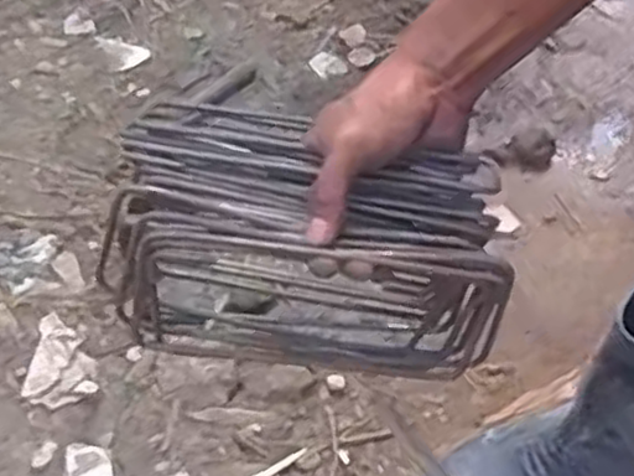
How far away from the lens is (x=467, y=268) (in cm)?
47.0

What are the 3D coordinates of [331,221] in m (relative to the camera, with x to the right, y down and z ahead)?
(0.007, -0.009, 0.453)

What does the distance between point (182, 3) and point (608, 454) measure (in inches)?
31.04

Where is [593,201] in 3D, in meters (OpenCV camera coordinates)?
(0.320, -0.042, 1.013)

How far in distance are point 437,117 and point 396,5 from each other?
77.0 cm

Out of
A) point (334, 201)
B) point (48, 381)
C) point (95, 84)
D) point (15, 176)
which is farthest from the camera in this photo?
point (95, 84)

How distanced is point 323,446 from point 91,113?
19.76 inches

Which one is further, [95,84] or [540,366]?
[95,84]

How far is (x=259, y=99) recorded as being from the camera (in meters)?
1.072

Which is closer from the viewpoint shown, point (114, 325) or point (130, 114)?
point (114, 325)

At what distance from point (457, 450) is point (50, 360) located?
378mm

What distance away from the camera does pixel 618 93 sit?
1.136 m

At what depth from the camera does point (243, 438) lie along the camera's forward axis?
0.783 metres

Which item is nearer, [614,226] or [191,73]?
[614,226]

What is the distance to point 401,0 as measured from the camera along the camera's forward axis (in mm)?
1204

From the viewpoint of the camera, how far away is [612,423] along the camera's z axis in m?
0.662

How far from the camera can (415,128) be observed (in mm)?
460

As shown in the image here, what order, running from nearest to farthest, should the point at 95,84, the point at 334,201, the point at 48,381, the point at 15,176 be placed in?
the point at 334,201 < the point at 48,381 < the point at 15,176 < the point at 95,84

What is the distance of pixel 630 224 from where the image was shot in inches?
38.53

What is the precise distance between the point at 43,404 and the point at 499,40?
54.3 cm

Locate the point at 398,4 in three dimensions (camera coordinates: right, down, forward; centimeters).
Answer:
(11.2, -32.1, 120.2)

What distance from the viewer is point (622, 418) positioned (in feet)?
2.156

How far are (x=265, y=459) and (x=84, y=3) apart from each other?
68.9 cm
